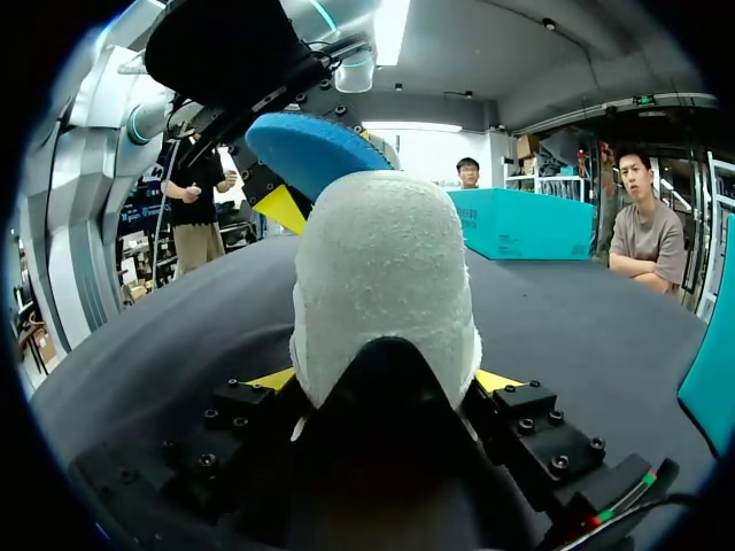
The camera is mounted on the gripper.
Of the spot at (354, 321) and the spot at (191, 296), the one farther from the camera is the spot at (191, 296).
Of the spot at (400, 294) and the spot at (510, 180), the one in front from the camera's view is the spot at (400, 294).
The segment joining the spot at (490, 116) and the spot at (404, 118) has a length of 191.9 centimeters.
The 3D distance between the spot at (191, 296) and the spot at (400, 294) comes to 36.9 centimeters.
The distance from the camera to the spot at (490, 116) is 395.0 centimeters.
